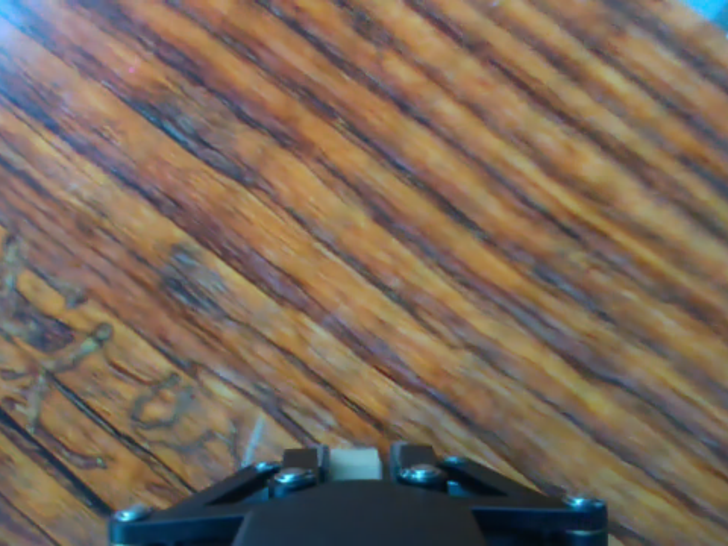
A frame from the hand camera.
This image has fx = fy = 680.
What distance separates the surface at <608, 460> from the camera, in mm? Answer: The camera is separated from the surface at <608, 460> by 274 millimeters.
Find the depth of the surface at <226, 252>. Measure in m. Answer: The surface at <226, 252> lies at roughly 0.275 meters from the camera.
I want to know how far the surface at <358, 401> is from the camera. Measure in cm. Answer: From the viewpoint of this photo, the surface at <358, 401> is 27.5 centimeters away.
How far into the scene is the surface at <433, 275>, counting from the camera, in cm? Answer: Relative to the camera, the surface at <433, 275> sits at a depth of 27.5 centimeters.
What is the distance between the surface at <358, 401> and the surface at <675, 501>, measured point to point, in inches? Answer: Between the surface at <358, 401> and the surface at <675, 501>, the distance is 5.2 inches.
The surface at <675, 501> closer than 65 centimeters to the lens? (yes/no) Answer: yes
